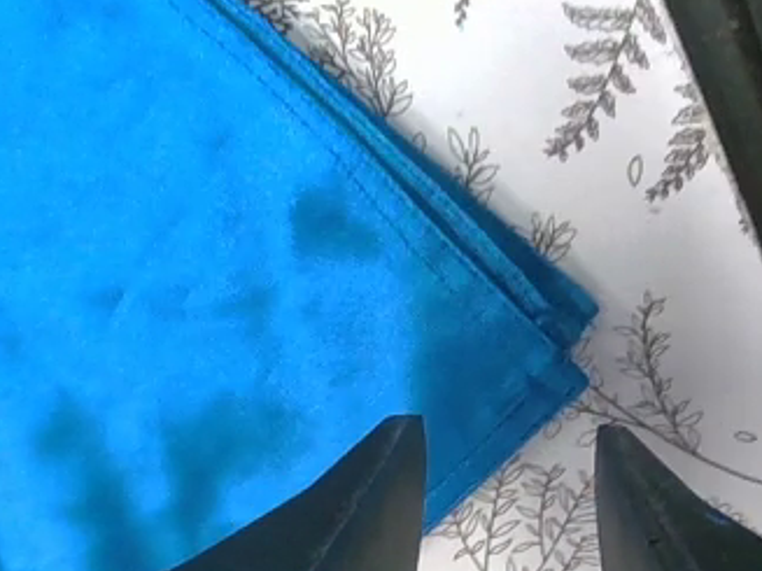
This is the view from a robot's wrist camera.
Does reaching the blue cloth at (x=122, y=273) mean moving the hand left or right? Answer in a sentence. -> The blue cloth at (x=122, y=273) is positioned to the gripper's left.
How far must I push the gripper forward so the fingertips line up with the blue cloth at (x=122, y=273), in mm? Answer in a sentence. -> In the gripper's forward direction, the gap from the tips to the blue cloth at (x=122, y=273) measures 44 millimeters.
